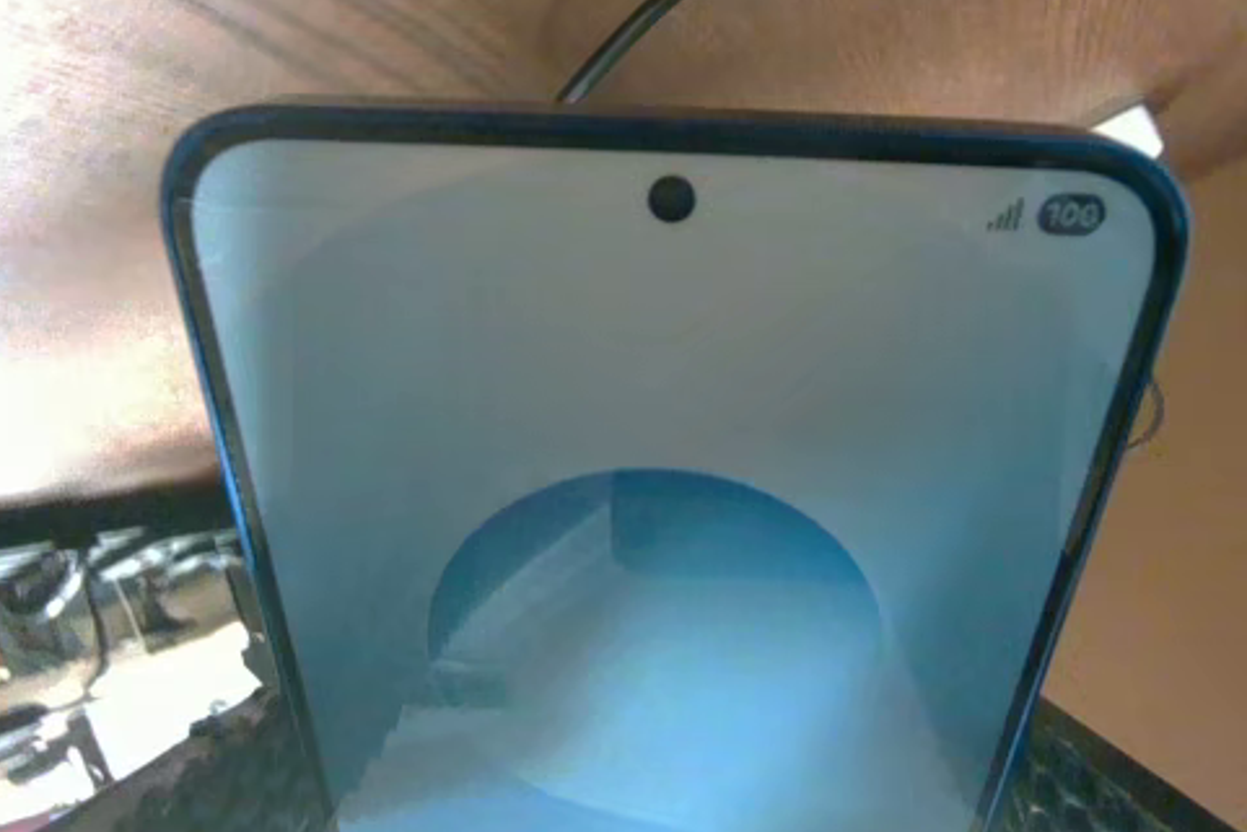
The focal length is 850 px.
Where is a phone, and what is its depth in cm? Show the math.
Location: (675, 379)
Endpoints: (237, 502), (1103, 502)
Size in pixels = 1103 - 237 = 866 px
Real size ~ 7.6 cm
Distance from the camera = focal length * real size / size in pixels = 850 * 7.6 / 866 = 7.5 cm
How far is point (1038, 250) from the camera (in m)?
0.062
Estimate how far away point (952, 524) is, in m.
0.074
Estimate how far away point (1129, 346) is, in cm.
6.6
